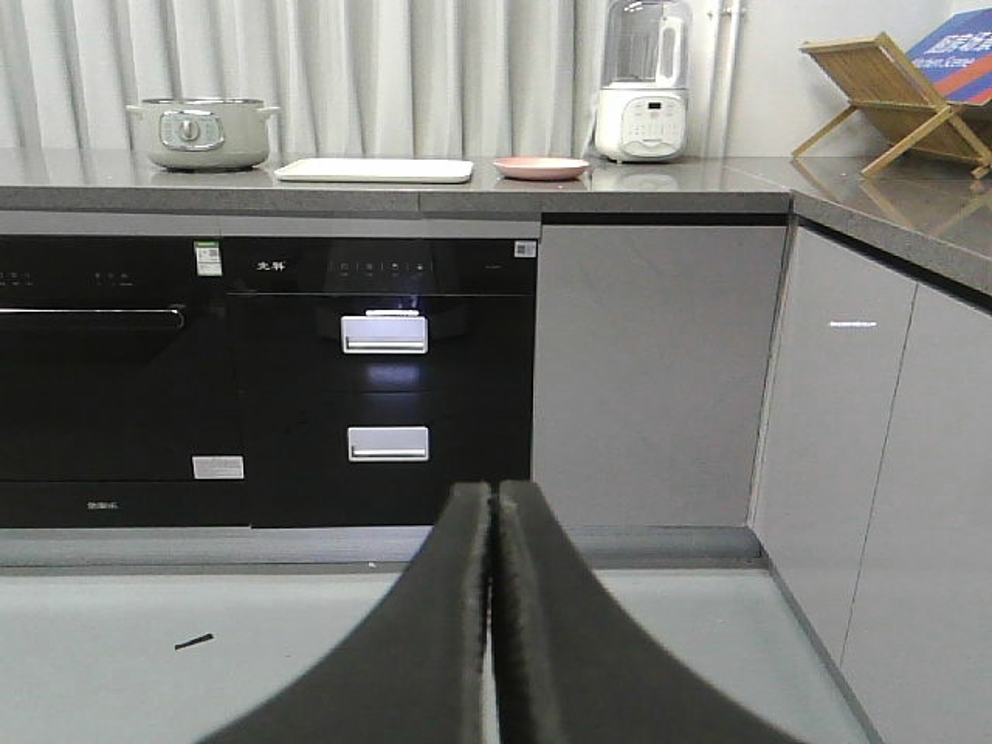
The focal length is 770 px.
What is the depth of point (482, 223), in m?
1.422
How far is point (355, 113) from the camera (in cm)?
194.6
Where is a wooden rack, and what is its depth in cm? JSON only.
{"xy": [892, 99], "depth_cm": 168.2}
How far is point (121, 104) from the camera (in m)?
1.955
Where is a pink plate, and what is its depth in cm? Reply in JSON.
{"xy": [541, 168], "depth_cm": 149.0}
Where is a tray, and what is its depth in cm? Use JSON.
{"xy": [374, 168], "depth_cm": 161.1}
